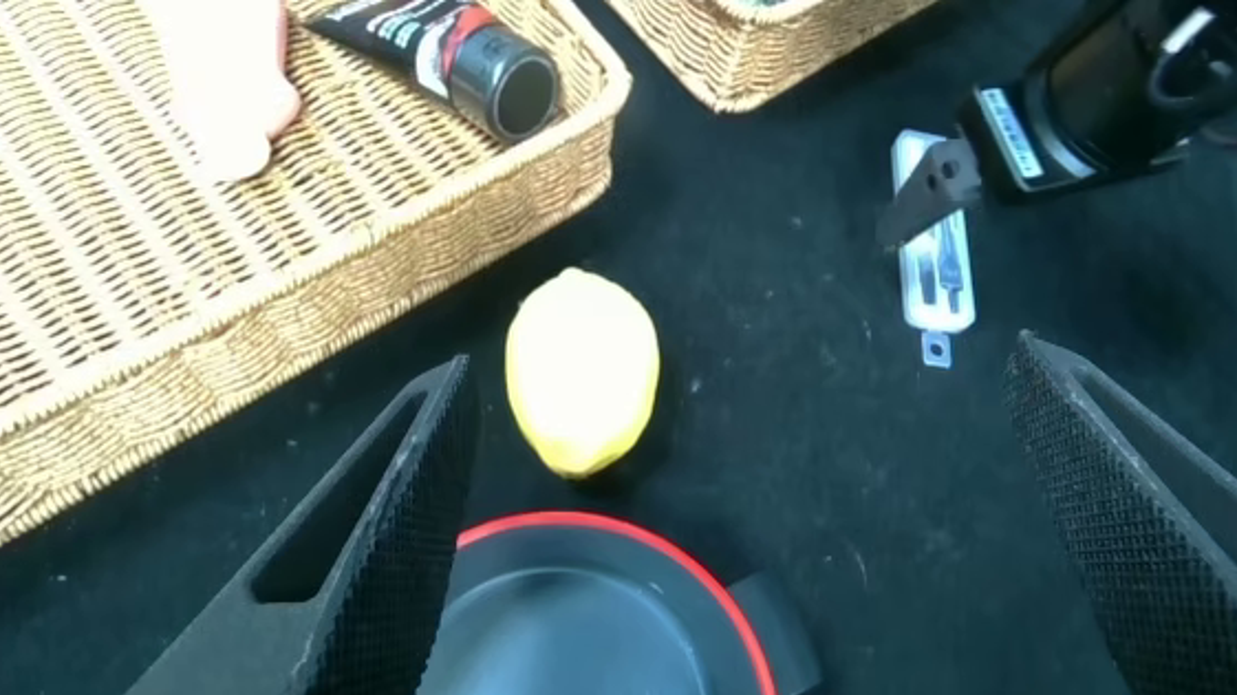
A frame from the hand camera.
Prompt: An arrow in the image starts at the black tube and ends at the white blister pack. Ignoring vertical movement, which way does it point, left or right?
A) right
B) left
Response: A)

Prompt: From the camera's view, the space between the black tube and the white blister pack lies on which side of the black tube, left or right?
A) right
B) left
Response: A)

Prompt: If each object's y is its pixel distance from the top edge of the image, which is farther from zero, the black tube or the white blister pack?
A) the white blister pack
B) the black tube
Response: A)

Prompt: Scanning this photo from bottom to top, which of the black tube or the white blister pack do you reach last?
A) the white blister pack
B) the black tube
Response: B)

